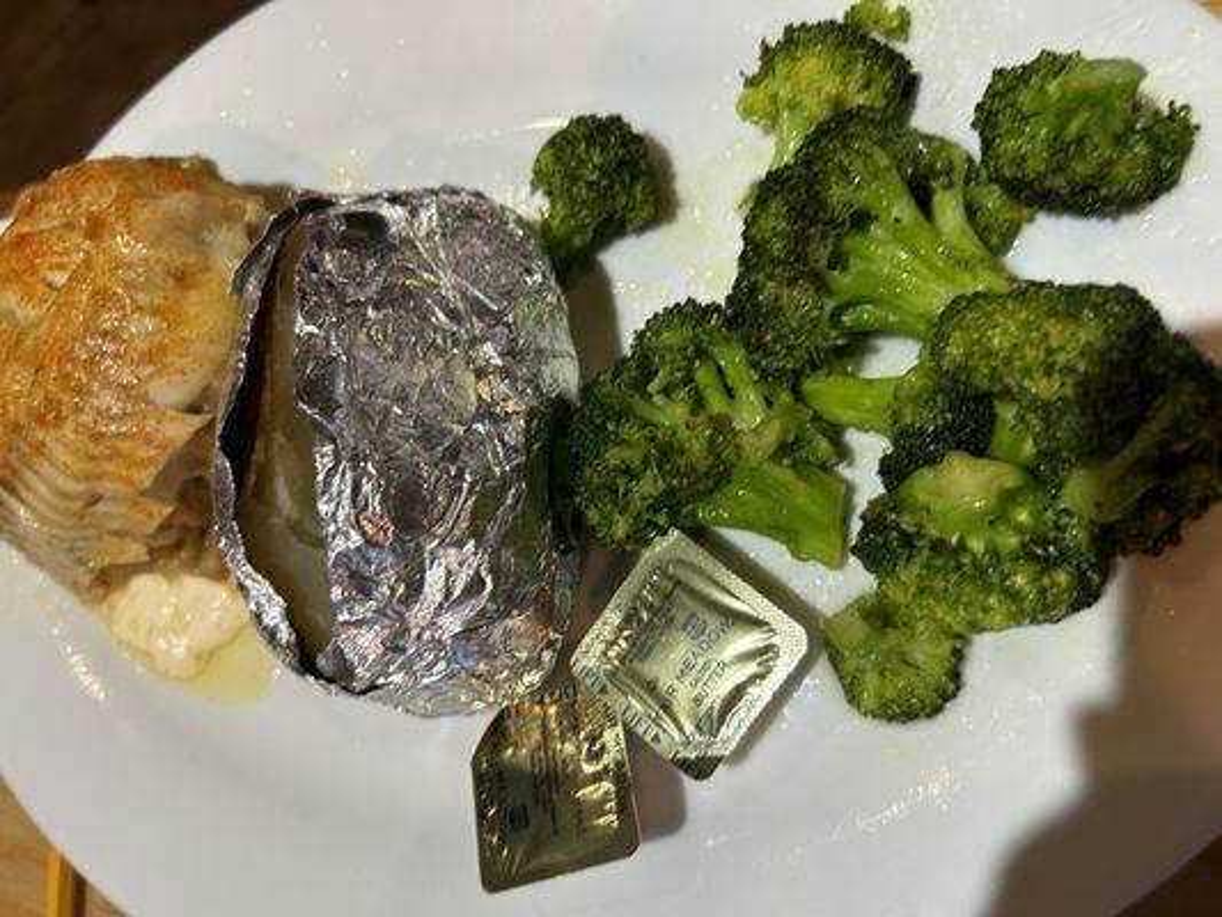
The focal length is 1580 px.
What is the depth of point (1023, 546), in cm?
30.5
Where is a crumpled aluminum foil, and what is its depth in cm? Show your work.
Position in the image: (418, 445)
Edge pixels: (400, 193), (441, 711)
Size in the image = √((441 − 400)² + (711 − 193)²) = 520 px
True size ≈ 11.1 cm
Depth = focal length × true size ÷ size in the image = 1580 × 11.1 ÷ 520 = 33.7 cm
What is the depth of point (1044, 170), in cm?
32.5
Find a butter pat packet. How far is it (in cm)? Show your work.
Position in the image: (688, 654)
Edge pixels: (661, 539), (716, 766)
Size in the image = √((716 − 661)² + (766 − 539)²) = 234 px
True size ≈ 5.2 cm
Depth = focal length × true size ÷ size in the image = 1580 × 5.2 ÷ 234 = 35.1 cm
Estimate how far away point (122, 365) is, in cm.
34.8
